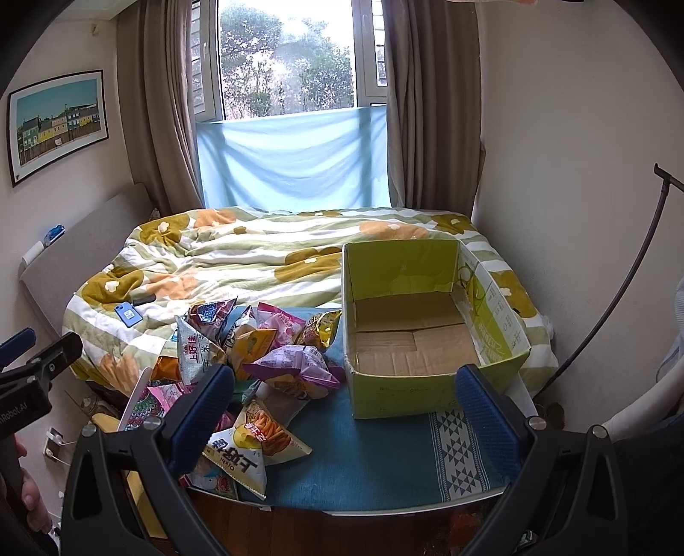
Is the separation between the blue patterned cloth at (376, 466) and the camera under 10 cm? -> no
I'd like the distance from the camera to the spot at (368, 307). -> approximately 51.6 cm
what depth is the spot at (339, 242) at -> approximately 102.7 cm
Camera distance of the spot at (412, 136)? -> approximately 114.6 cm
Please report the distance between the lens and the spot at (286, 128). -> approximately 128.2 cm
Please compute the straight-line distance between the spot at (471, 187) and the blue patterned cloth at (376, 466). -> approximately 145.6 cm
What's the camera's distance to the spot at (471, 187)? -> approximately 127.4 cm
